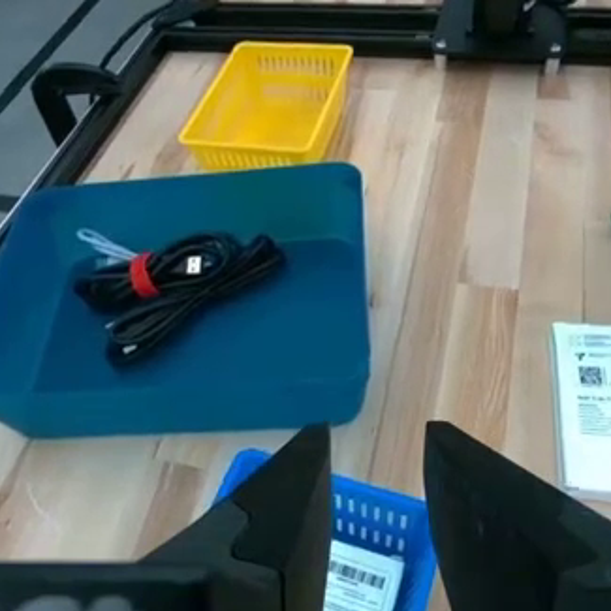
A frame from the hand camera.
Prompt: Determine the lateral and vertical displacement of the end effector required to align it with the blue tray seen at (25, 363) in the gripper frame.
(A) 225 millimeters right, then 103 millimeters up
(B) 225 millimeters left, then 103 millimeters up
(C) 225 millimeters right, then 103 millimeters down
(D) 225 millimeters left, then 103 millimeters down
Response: D

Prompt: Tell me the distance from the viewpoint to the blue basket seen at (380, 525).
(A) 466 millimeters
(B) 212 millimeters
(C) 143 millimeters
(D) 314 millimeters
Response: D

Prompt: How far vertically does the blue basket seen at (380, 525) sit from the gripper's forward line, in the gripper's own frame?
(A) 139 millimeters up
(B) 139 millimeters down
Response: B

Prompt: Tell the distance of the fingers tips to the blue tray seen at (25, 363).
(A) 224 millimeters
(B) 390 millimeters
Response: B

